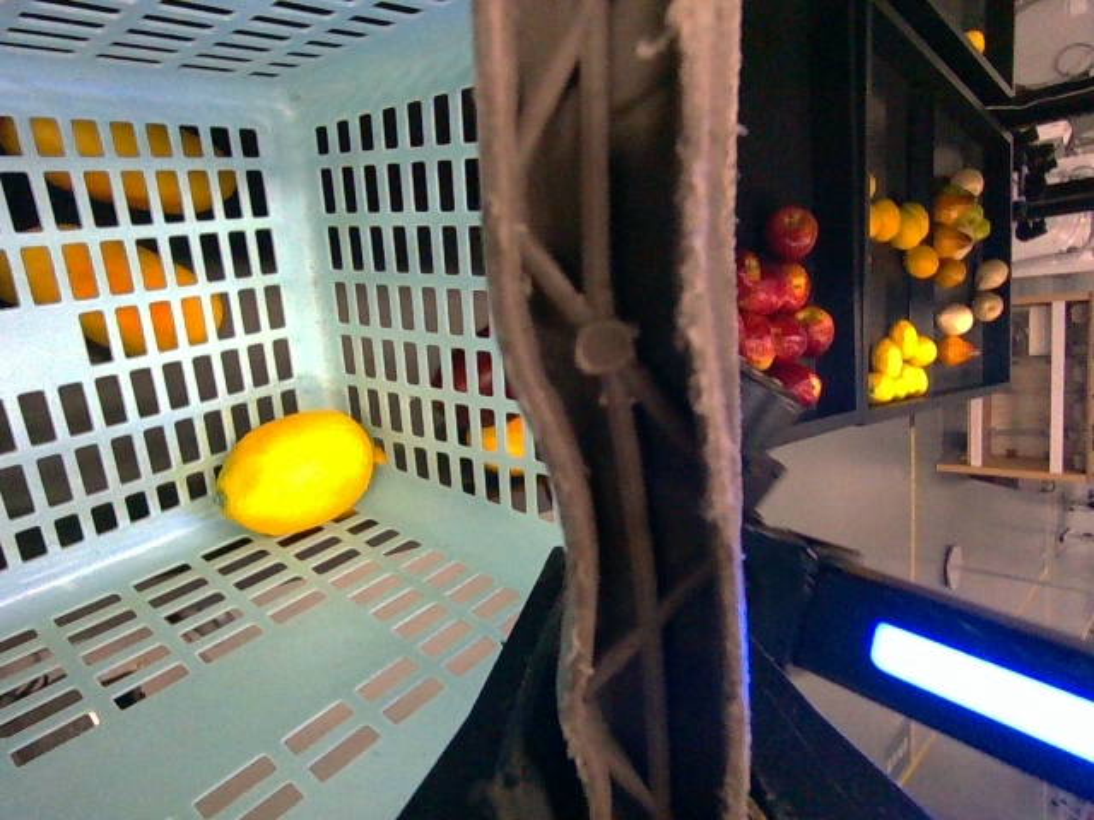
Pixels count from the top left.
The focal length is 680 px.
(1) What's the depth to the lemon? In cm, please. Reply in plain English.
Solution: The camera depth at the lemon is 32.1 centimetres.
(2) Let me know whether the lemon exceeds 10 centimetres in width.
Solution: No.
